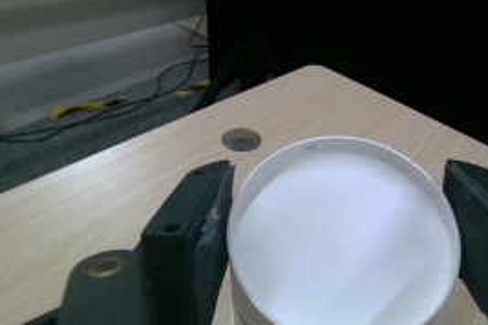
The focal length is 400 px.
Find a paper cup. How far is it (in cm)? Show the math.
Pixel: (344, 247)
Opposite edges: (230, 259), (459, 262)
Size in the image = √((459 − 230)² + (262 − 259)²) = 229 px
True size ≈ 4.7 cm
Distance = focal length × true size ÷ size in the image = 400 × 4.7 ÷ 229 = 8.2 cm
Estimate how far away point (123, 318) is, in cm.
5.6
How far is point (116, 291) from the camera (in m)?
0.06
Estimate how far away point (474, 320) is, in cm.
34.0
